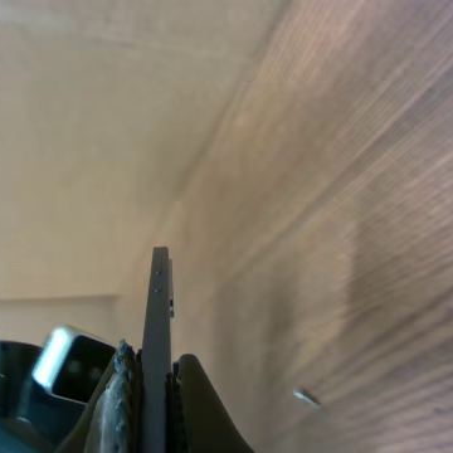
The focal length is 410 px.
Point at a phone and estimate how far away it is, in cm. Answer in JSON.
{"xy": [76, 356], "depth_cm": 26.8}
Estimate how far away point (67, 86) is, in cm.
39.6
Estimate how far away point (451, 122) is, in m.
0.22
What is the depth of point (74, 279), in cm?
82.0
